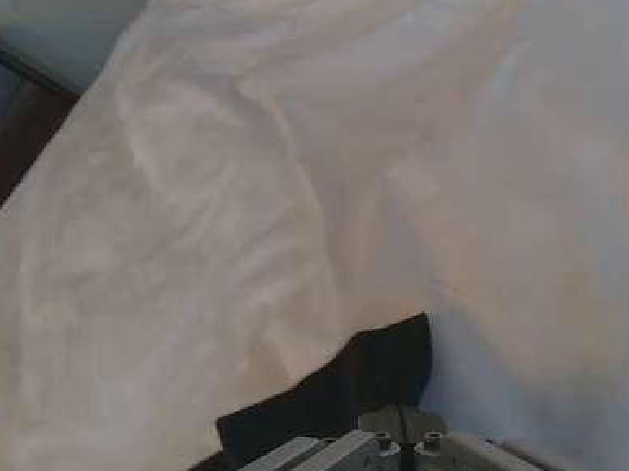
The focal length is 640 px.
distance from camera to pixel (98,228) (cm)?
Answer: 76.3 centimetres.
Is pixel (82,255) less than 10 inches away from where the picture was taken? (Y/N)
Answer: N.
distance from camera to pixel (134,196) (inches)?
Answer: 28.0 inches.
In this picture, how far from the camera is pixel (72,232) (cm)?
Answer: 85.2 centimetres.
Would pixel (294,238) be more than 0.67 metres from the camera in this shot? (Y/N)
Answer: N.
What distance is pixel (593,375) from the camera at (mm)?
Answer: 208 millimetres.
